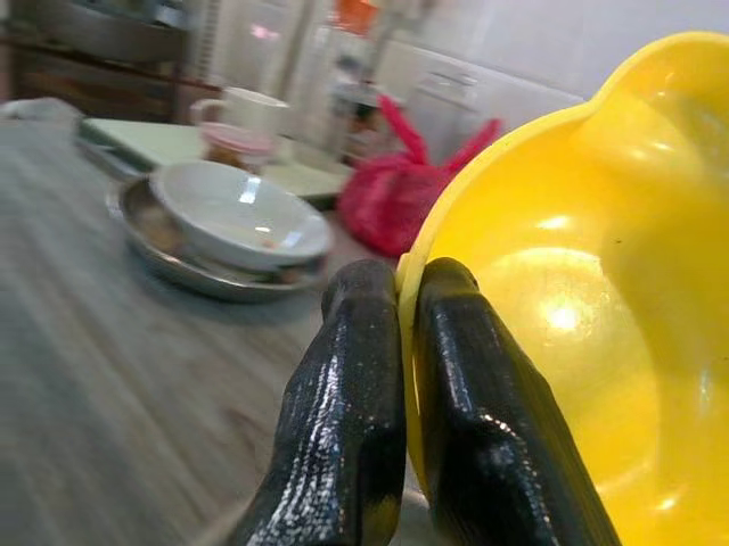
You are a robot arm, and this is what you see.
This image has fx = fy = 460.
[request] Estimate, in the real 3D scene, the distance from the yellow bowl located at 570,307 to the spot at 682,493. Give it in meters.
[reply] About 0.062 meters
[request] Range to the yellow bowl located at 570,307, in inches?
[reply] About 5.4 inches
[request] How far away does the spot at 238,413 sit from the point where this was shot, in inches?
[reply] About 10.2 inches
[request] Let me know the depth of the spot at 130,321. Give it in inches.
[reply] About 11.8 inches
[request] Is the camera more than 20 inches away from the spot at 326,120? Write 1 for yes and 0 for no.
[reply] 1
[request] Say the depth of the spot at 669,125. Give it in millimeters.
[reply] About 128 millimeters
